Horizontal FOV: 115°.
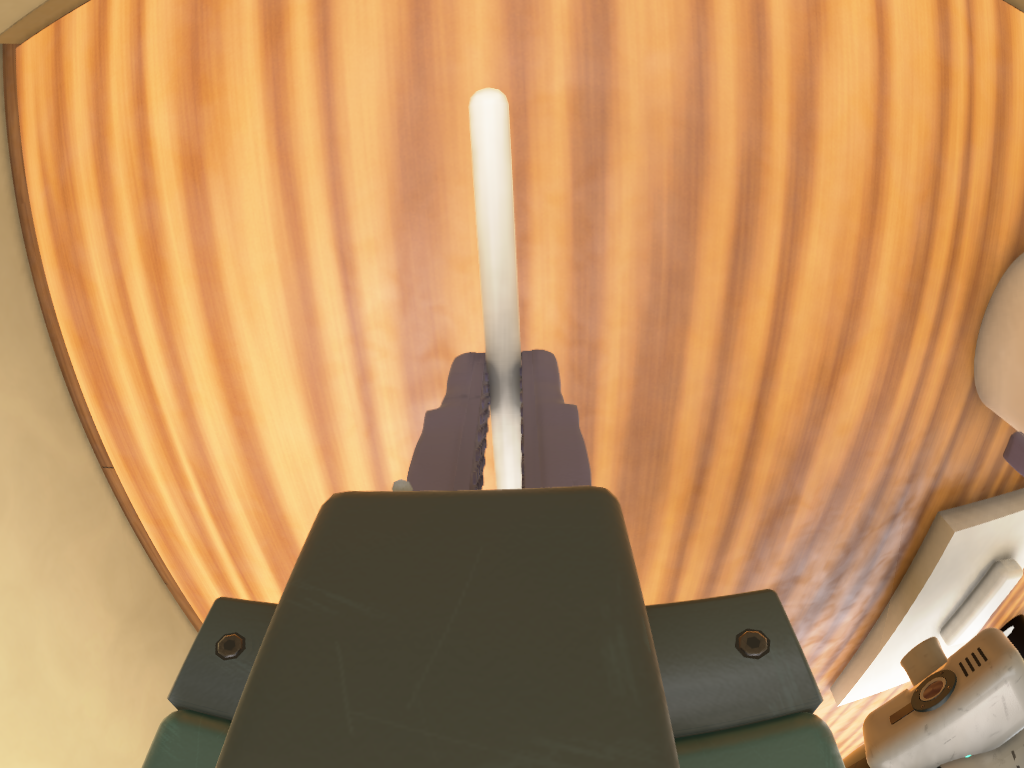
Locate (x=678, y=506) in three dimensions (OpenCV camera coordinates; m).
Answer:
(0.134, 0.098, 0.386)

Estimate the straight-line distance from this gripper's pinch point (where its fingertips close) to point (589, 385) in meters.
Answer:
0.177

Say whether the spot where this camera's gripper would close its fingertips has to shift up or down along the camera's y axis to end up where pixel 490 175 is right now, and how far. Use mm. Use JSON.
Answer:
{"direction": "up", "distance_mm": 53}

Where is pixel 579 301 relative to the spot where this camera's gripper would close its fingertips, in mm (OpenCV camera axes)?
(44, -48, 142)

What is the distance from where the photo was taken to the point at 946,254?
0.930 feet

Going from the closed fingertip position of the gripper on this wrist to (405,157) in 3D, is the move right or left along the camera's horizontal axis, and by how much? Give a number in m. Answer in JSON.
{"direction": "left", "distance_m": 0.059}

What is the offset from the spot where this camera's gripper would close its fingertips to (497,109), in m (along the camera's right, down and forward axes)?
(-0.002, -0.070, -0.047)

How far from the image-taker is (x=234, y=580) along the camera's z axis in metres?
0.441

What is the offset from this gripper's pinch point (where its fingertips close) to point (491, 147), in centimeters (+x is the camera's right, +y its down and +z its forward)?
(-0.3, -6.0, -4.3)

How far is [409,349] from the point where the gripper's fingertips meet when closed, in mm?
171

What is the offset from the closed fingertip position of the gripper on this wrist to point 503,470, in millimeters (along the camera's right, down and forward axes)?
(-1, 33, 5)

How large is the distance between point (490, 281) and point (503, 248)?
1.0 centimetres

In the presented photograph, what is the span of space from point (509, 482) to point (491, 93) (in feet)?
0.408

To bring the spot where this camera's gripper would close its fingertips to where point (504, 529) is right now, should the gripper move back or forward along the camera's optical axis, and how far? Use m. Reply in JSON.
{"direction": "back", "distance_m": 0.124}

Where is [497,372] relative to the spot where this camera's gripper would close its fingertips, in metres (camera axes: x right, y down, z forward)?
(-0.002, 0.000, -0.012)

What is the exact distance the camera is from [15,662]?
0.777 m

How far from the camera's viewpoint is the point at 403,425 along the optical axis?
352 millimetres

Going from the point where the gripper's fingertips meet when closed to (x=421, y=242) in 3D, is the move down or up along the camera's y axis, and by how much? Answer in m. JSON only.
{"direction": "up", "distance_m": 0.082}

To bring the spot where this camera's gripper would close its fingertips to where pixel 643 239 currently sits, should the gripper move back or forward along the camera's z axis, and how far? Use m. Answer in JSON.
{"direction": "forward", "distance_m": 0.123}
